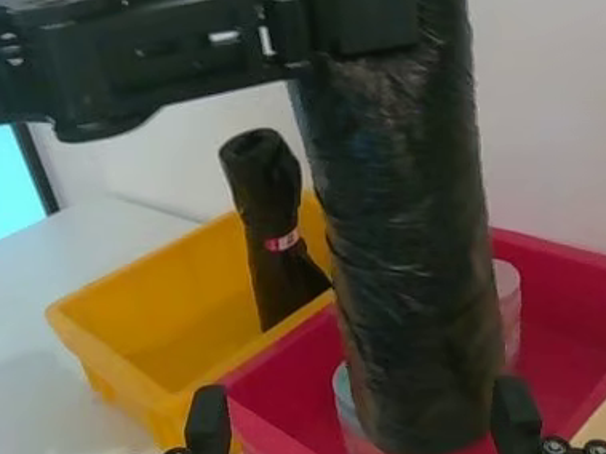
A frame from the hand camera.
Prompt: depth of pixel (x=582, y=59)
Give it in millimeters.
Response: 375

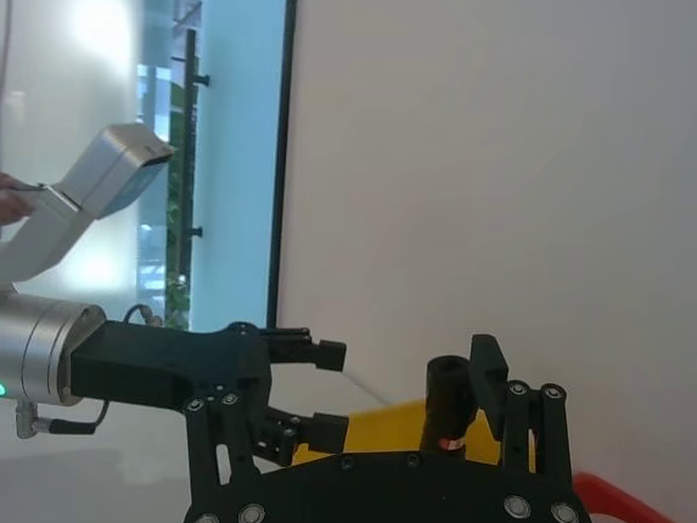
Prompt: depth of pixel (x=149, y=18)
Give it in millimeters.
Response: 1955

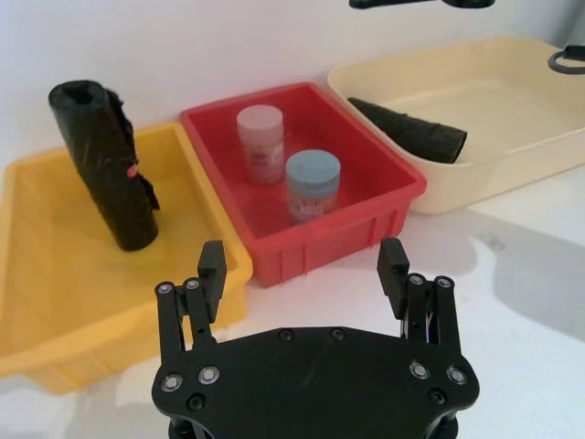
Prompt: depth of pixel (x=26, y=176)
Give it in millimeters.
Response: 375

